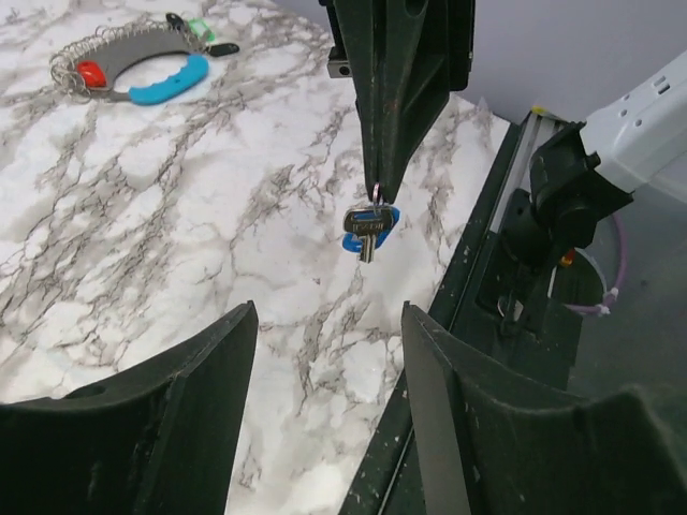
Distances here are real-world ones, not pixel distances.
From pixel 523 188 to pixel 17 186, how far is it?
22.31 inches

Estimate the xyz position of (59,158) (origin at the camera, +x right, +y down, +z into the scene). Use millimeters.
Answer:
(-285, -104, 413)

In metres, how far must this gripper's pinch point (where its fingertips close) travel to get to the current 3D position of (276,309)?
0.24

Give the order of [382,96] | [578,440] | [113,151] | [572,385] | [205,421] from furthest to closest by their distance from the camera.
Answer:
[113,151] → [572,385] → [382,96] → [205,421] → [578,440]

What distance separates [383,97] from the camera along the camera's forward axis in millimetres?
179

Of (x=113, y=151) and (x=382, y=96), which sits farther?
(x=113, y=151)

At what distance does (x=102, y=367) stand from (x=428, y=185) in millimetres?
390

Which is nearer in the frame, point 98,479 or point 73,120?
point 98,479

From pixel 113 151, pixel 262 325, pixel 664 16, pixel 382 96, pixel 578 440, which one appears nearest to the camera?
pixel 578 440

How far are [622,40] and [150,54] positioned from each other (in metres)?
0.61

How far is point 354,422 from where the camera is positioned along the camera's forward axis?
340mm

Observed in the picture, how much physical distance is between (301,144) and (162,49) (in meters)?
0.23

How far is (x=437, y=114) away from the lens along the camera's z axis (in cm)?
22.0

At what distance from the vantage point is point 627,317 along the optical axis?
1.540ft

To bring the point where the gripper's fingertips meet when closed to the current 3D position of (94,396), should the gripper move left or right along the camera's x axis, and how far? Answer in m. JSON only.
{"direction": "left", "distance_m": 0.035}

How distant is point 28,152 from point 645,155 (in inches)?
21.78

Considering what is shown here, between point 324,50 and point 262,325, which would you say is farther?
point 324,50

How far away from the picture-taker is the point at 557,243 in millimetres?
410

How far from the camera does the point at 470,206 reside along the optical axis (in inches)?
20.19

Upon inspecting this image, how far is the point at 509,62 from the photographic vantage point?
0.63 m

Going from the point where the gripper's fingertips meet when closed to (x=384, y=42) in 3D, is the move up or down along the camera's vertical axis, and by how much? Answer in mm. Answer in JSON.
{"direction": "up", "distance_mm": 112}

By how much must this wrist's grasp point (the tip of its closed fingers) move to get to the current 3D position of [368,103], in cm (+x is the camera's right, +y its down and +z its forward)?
(1.6, -8.7, 3.1)

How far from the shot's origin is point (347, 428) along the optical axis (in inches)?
13.21

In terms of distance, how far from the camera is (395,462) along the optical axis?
333 millimetres

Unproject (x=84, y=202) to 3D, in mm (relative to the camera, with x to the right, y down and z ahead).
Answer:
(-247, -57, 392)

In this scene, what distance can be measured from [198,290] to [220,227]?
0.07 meters

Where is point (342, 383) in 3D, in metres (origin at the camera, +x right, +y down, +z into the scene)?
(-0.003, 0.102, 0.355)
